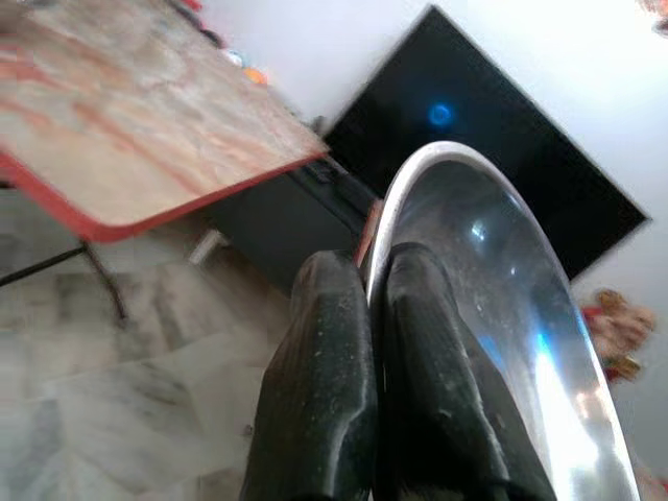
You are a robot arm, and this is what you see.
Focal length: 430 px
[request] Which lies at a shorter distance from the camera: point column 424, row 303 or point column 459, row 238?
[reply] Point column 424, row 303.
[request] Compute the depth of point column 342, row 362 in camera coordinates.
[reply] 60 millimeters.
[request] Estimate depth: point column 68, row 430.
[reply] 858 millimeters.
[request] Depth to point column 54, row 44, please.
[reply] 444 millimeters.
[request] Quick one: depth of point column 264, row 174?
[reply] 607 millimeters.
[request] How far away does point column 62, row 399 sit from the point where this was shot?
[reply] 889 millimeters.
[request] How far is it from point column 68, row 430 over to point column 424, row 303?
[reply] 1036 millimeters.
